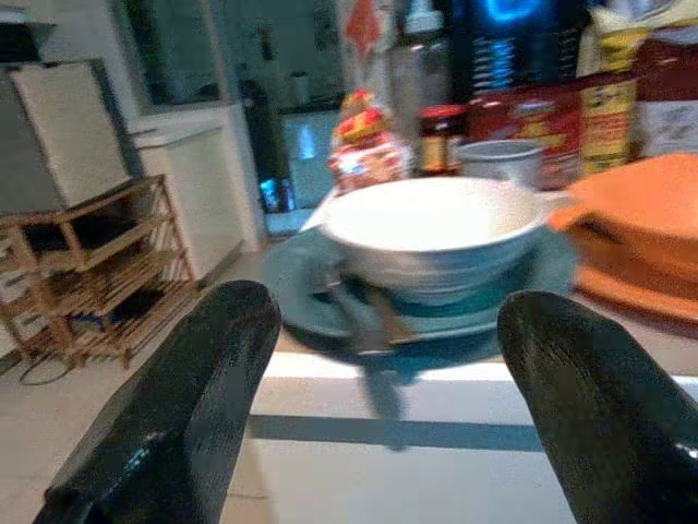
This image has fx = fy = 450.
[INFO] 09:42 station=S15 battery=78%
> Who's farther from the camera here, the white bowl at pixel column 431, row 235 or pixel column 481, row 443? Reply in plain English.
The white bowl at pixel column 431, row 235 sits farther back.
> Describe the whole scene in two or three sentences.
A white bowl sits on a teal plate on a table, between two dark gripper fingers, with orange dishware to the right. Behind it are a grey cup, a jar with a red lid and some colourful packages. On the left, a wooden rack stands on the floor near a doorway.
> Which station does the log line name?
Station S15
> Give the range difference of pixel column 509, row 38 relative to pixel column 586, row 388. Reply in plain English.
By about 23.6 in.
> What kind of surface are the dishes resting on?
A light-coloured tabletop
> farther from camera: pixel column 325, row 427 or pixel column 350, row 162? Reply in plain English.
Pixel column 350, row 162 is more distant.
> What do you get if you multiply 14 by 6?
Multiplying 14 by 6 gives 84.
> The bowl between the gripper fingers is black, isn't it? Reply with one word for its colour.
White
